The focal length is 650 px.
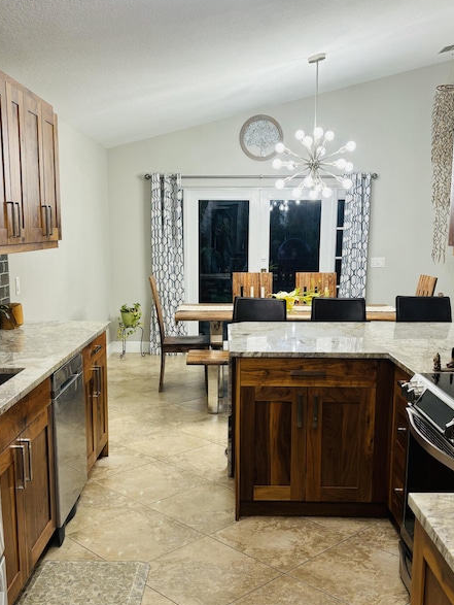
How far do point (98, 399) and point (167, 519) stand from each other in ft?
2.92

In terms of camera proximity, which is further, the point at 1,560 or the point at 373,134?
the point at 373,134

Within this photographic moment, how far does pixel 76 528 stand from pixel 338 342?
1.65m

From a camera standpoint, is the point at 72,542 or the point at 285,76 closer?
the point at 72,542

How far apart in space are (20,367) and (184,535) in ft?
3.84

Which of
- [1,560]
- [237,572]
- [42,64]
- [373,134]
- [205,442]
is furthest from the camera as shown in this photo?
[373,134]

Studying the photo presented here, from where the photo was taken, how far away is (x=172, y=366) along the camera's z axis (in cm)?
699

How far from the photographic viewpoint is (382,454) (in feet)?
10.6

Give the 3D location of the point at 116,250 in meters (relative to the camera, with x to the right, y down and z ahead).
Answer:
(-1.30, -0.60, 7.63)

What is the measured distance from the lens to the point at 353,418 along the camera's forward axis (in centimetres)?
322

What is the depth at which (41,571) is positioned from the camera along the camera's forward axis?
9.00ft

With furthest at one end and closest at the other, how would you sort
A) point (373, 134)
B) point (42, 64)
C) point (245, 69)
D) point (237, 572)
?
point (373, 134)
point (245, 69)
point (42, 64)
point (237, 572)

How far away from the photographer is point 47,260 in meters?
4.99

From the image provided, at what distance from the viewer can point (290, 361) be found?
317 cm

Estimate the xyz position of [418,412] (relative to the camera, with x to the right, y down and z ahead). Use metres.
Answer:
(0.74, 0.43, 2.49)

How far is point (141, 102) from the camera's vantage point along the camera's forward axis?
5.47 metres

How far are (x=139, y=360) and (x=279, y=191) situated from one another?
249 centimetres

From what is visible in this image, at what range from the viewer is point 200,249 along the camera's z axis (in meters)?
7.61

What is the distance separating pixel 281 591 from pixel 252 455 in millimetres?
756

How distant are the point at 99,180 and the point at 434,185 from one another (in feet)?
12.0

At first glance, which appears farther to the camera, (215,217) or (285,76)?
(215,217)

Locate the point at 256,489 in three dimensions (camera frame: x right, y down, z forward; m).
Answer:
(0.15, 0.95, 3.25)

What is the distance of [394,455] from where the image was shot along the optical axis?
312cm
